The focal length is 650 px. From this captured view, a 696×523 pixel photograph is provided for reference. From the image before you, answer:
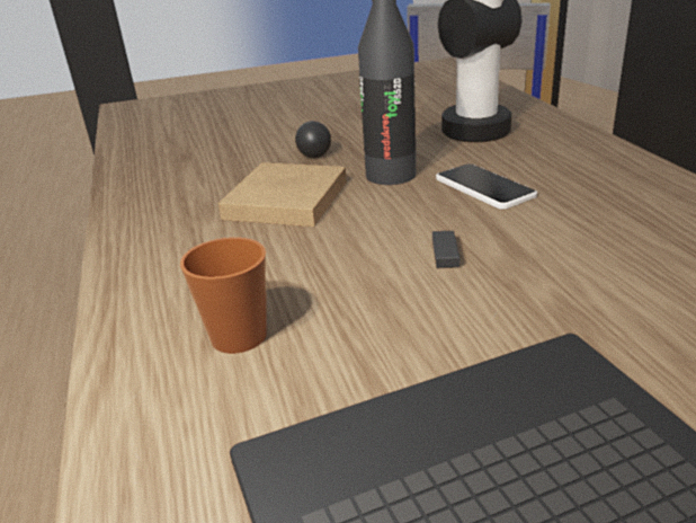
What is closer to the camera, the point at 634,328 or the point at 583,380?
the point at 583,380

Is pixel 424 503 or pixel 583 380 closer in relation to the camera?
pixel 424 503

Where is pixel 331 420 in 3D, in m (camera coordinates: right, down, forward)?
(-0.013, 0.126, 0.512)

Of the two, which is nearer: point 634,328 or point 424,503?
point 424,503

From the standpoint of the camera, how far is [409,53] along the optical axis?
2.850 feet

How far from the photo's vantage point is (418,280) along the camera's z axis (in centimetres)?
71.1

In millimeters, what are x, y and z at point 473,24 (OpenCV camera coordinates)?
(188, -354, 982)

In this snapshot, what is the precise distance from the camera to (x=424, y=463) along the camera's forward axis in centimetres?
46.6

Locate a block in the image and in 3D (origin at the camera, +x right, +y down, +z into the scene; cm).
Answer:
[445, 249], at (11.1, -1.3, 73.7)

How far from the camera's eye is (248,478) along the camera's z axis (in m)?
0.467

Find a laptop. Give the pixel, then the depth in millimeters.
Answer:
(516, 505), 427 millimeters

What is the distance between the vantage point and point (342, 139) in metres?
1.134

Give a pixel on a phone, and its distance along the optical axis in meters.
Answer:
[487,186], 0.897 meters

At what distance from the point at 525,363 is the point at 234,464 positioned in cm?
25.7

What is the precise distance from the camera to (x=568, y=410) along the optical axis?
19.73 inches

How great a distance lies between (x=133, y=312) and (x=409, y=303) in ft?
0.957

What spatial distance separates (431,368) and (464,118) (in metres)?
0.607

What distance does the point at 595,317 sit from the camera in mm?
627

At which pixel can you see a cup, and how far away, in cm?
[229,295], 57.7 cm

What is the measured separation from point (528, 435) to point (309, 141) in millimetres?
660

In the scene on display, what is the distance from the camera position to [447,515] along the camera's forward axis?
42.4cm
